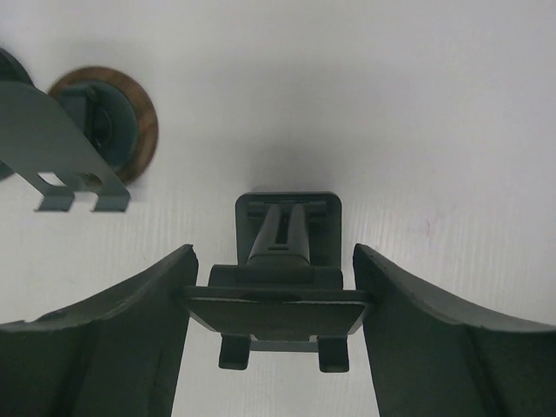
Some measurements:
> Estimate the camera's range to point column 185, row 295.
I'd say 10.7 centimeters.
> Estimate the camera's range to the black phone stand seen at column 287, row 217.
I'd say 19.5 centimeters.
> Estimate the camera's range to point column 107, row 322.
I'd say 7.2 centimeters.
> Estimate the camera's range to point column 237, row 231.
I'd say 23.5 centimeters.
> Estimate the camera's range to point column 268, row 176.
I'd say 25.1 centimeters.
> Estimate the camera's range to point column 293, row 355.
I'd say 26.3 centimeters.
